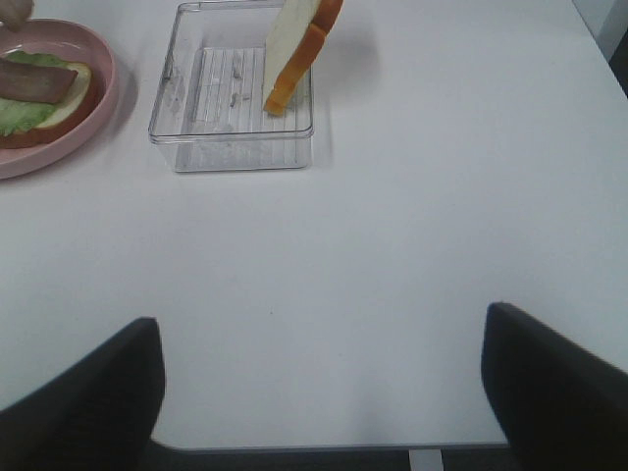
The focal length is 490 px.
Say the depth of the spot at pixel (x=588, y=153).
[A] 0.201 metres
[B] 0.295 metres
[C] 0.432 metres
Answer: C
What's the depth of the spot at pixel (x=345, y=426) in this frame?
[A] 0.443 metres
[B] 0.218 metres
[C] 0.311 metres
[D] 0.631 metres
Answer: C
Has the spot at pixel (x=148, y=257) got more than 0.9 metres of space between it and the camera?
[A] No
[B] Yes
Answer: A
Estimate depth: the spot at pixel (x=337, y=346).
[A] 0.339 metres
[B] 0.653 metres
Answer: A
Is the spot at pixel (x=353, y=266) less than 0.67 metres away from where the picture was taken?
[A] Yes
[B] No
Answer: A
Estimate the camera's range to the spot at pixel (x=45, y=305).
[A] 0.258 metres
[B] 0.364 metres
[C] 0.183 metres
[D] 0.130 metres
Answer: B
